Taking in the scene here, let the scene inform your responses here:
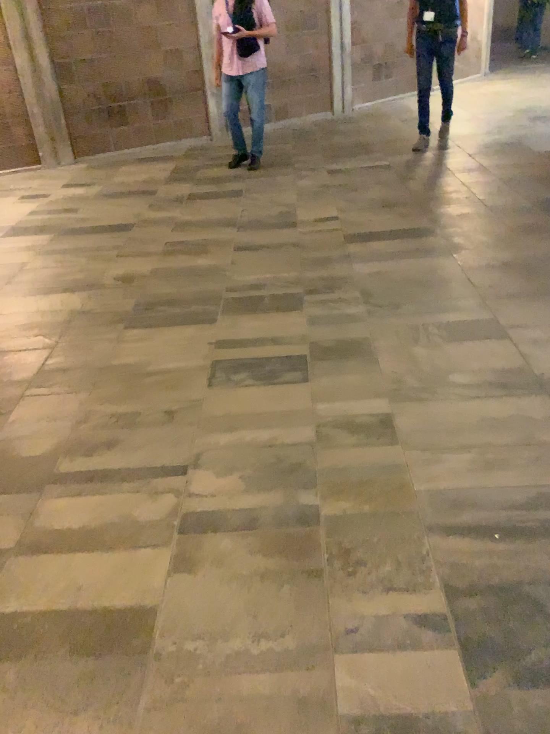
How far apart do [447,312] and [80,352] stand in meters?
1.83

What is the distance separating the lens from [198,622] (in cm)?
161

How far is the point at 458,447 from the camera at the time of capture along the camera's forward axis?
214cm

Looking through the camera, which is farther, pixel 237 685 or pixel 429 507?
pixel 429 507

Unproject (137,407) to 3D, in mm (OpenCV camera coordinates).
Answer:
(-566, 200, 2537)

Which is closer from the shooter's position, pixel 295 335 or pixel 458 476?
pixel 458 476

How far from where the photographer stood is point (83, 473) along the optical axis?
2.19 m

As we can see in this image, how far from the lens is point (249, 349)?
114 inches

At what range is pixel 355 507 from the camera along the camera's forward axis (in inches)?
76.1

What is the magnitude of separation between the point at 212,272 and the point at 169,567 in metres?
2.31

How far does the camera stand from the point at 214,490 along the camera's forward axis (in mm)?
2057

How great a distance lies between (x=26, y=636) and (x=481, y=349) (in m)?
2.07

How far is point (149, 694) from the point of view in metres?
1.45

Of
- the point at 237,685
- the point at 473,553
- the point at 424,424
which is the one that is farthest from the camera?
the point at 424,424

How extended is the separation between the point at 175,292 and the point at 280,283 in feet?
2.03

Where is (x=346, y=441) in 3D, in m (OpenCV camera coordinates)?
(0.27, 0.30, 2.23)

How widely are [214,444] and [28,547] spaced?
71 cm

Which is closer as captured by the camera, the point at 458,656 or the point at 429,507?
the point at 458,656

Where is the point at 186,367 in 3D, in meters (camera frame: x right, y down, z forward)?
(-0.40, 0.04, 2.80)

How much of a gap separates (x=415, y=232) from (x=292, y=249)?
85 cm

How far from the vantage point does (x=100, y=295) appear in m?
3.61

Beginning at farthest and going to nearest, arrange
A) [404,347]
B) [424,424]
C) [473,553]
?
1. [404,347]
2. [424,424]
3. [473,553]

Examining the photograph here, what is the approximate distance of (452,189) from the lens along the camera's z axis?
16.1 feet
